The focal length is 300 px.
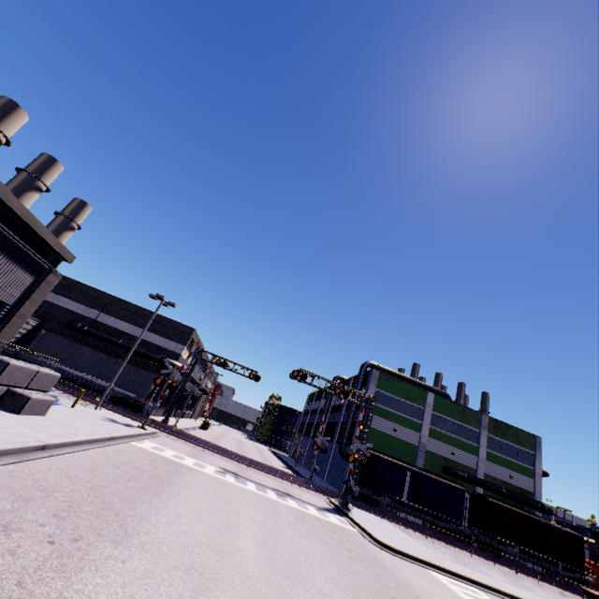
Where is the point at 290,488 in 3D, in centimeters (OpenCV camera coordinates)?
(-73, 1549, 2459)

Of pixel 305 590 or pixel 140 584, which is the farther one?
pixel 305 590

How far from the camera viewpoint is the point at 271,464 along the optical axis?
37.8m

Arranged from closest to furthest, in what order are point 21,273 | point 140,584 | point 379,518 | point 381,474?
point 140,584, point 21,273, point 379,518, point 381,474

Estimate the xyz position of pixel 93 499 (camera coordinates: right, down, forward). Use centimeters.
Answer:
(-568, 550, 824)

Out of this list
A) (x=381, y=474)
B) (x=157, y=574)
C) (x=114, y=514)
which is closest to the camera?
(x=157, y=574)

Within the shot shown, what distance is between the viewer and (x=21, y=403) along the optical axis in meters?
12.7

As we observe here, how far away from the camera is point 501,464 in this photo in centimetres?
3841

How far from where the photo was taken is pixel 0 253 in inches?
513

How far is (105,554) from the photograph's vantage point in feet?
19.7

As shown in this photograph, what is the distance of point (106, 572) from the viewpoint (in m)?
5.50

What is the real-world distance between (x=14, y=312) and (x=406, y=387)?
130 feet

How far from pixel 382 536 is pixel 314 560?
10.1 meters

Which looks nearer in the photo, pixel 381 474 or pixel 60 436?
pixel 60 436

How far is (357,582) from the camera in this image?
985cm

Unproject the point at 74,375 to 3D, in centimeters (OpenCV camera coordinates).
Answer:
(-2195, 744, 2920)

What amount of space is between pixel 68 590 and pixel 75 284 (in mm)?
40549

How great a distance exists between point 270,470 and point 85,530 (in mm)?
23594

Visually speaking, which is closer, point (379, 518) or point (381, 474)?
point (379, 518)

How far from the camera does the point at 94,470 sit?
10.6 meters

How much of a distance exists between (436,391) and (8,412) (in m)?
43.0

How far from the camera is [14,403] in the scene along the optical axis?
12688 mm

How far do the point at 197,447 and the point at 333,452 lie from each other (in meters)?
23.5
